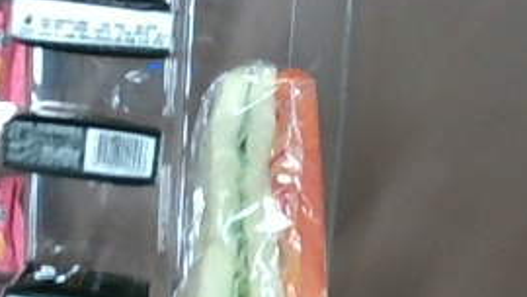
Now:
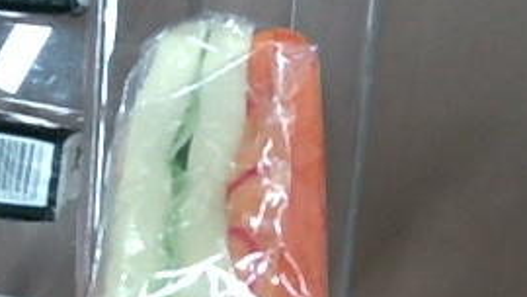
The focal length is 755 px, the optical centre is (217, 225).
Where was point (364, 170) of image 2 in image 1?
[343, 150]
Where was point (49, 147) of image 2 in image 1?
[152, 140]
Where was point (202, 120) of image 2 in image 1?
[252, 125]
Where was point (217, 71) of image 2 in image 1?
[261, 96]
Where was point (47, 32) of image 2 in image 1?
hidden
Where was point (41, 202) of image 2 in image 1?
[148, 174]
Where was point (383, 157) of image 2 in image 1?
[357, 140]
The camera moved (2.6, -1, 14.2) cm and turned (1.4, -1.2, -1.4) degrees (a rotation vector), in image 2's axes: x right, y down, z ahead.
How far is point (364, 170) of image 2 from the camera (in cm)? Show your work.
Match in image 1: (343, 150)
Lens distortion: small
Corrected for the turn = (343, 150) rotated by (-1.4, 1.2, 1.4) degrees = (361, 172)
Disparity in x = 361 - 364 = -3 px, too small to triangulate
Depth ≈ 36.3 cm
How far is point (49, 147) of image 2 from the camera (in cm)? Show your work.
Match in image 1: (152, 140)
Lens distortion: small
Corrected for the turn = (152, 140) rotated by (-1.4, 1.2, 1.4) degrees = (170, 157)
Disparity in x = 170 - 49 = 121 px
Pixels from centre = 170 - 217 = -47 px
Depth = (focal length * move right - pixels from centre * move ahead) / disparity = (755 * 2.6 - (-47) * 14.2) / 121 = (1963 - (-667.4)) / 121 = 2630.4 / 121 = 21.7 cm
